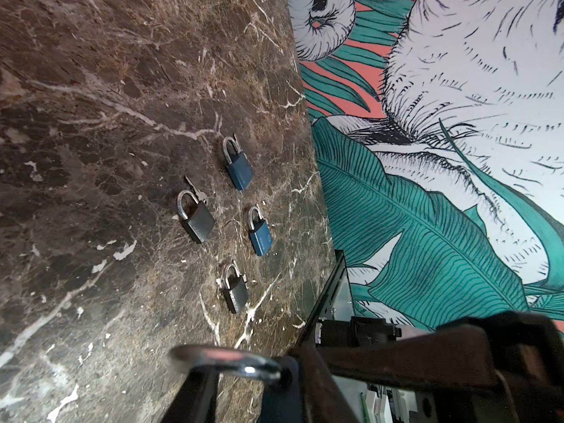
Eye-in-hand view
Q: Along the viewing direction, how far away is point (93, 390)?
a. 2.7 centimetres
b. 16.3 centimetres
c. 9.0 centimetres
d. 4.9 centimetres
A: b.
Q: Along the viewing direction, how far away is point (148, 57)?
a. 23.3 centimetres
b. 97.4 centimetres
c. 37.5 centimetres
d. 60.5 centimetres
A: a.
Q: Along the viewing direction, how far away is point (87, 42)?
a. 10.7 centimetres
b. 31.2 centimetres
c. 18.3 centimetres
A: c.
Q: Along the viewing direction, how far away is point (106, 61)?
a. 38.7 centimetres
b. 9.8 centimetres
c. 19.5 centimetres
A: c.
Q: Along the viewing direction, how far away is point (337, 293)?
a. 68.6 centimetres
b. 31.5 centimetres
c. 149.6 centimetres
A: a.
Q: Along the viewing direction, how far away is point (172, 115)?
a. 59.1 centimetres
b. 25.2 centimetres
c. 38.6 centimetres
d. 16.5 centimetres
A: b.
